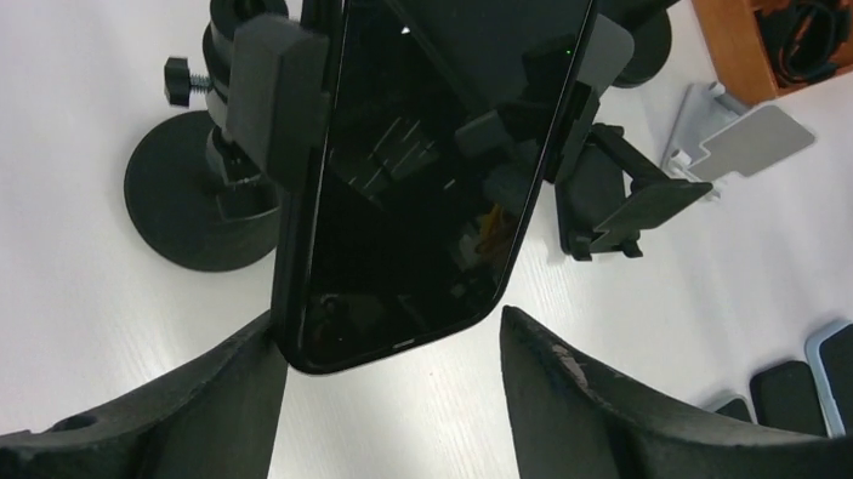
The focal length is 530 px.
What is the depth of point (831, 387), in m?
0.531
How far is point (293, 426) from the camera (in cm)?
36.7
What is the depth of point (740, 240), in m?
0.524
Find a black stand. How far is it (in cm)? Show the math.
Location: (603, 216)
Opposite edges: (584, 260), (646, 160)
Size in pixels = √((646 − 584)² + (260 − 160)²) = 118 px
Real size ≈ 9.3 cm
Depth = focal length × real size ÷ size in pixels = 530 × 9.3 ÷ 118 = 41.8 cm
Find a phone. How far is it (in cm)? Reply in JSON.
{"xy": [464, 32], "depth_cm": 10.7}
